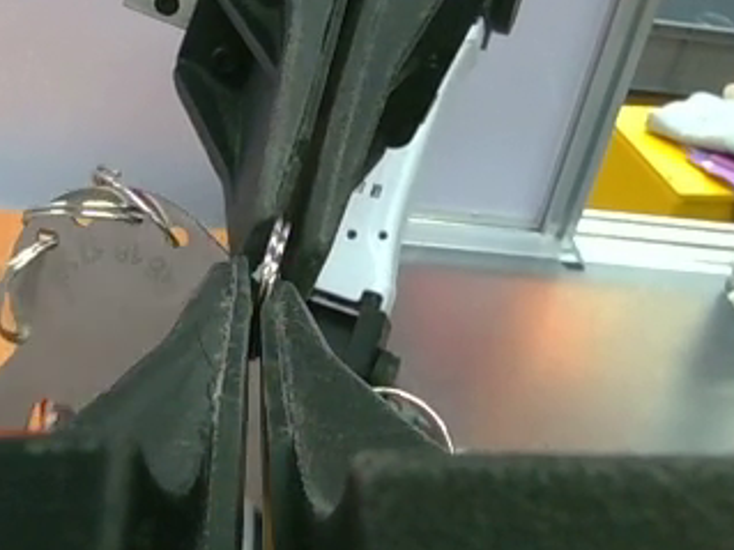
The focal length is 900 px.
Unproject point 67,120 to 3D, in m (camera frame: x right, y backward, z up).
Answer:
(-0.274, -0.793, 0.140)

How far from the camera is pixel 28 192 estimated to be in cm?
83.7

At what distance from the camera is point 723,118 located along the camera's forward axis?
1.38 metres

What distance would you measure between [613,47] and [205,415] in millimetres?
762

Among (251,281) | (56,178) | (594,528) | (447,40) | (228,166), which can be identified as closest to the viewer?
(594,528)

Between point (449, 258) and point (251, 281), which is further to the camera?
point (449, 258)

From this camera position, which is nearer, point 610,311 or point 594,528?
point 594,528

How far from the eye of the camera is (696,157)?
1.31m

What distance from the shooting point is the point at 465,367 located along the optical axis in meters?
0.74

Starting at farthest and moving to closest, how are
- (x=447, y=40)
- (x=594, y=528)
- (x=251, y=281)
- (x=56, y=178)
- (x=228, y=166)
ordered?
(x=56, y=178) > (x=447, y=40) > (x=228, y=166) > (x=251, y=281) > (x=594, y=528)

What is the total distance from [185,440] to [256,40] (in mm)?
109

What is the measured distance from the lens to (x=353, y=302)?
1.744ft

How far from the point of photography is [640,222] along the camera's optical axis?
950 mm

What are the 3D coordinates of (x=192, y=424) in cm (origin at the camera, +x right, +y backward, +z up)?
(-1.7, -8.5, -1.4)

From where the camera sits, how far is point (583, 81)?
81.5 cm

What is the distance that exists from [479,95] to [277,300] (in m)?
0.71

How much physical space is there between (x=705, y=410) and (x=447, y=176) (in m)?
0.30

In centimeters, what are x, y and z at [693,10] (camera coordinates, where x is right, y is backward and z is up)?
(84.4, -237.7, 68.8)

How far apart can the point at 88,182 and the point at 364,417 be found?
800 mm

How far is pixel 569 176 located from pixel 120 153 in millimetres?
421

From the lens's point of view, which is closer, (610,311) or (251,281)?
(251,281)

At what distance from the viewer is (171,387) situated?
0.305 ft

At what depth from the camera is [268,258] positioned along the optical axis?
0.473 ft
